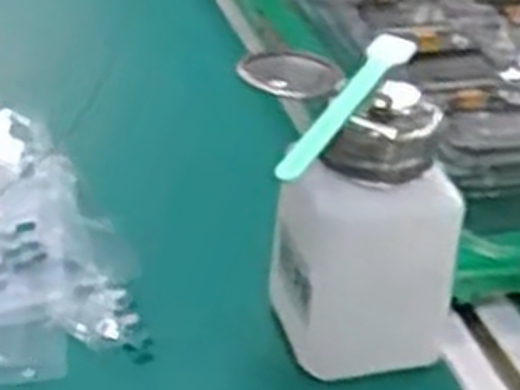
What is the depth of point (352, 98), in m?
0.423
